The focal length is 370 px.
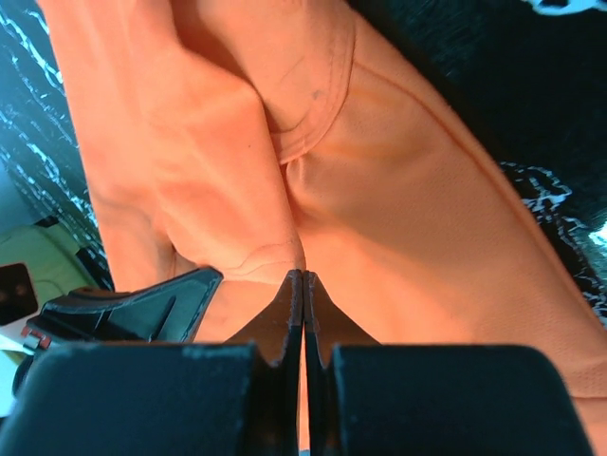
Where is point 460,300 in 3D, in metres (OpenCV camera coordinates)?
(0.057, 0.025, 0.137)

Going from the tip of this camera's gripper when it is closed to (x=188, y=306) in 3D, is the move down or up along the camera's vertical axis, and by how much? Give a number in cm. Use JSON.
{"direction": "down", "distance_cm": 3.6}

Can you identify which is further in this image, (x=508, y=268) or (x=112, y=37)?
(x=112, y=37)

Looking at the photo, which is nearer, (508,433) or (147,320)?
(508,433)

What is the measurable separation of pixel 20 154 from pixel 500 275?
2.012 feet

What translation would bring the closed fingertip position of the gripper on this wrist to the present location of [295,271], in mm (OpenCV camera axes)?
(-3, -4, -4)

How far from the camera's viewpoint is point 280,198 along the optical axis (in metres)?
0.163

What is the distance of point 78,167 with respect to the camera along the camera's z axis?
0.373 metres

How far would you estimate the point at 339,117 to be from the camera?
0.128 meters

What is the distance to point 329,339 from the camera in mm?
81

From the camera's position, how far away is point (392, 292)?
161 mm

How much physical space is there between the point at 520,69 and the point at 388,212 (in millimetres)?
60

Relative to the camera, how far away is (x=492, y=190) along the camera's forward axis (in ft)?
0.363

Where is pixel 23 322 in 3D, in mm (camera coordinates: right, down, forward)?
(-211, 67, 273)

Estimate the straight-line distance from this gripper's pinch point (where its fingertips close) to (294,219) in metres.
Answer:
0.034

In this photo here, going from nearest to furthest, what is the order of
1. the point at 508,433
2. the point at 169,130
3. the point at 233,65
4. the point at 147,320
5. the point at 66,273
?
the point at 508,433 → the point at 233,65 → the point at 169,130 → the point at 147,320 → the point at 66,273

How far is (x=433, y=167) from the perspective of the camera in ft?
0.382

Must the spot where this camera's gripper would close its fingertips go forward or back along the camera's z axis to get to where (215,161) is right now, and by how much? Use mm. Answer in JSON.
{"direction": "forward", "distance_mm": 26}

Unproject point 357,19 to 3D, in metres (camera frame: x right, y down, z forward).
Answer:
(0.015, -0.062, 0.108)

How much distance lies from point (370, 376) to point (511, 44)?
0.310 ft

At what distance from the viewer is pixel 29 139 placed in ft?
1.416

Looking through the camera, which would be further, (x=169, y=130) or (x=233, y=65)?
(x=169, y=130)

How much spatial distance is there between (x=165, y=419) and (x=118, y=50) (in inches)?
8.48

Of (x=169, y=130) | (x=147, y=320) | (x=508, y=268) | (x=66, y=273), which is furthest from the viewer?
(x=66, y=273)

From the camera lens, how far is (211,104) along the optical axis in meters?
0.159

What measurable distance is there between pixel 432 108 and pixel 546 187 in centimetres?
3.9

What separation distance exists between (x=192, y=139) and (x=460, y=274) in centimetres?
13.4
